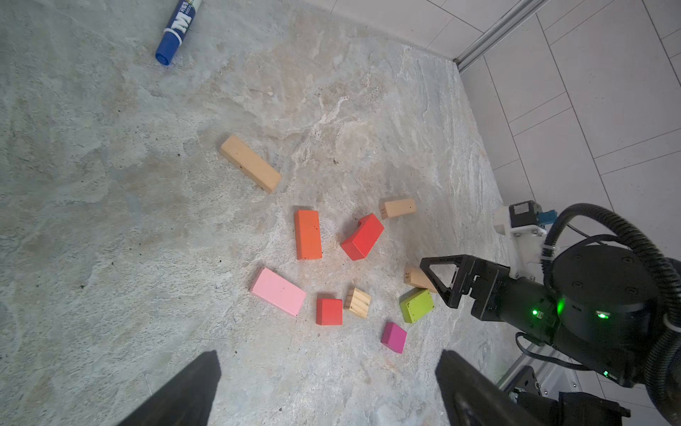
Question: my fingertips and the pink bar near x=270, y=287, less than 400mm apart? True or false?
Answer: true

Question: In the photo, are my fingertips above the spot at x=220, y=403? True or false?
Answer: true

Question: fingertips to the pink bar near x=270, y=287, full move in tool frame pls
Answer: left by 63mm, down by 91mm and forward by 152mm

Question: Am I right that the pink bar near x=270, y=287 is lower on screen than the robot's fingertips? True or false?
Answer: false

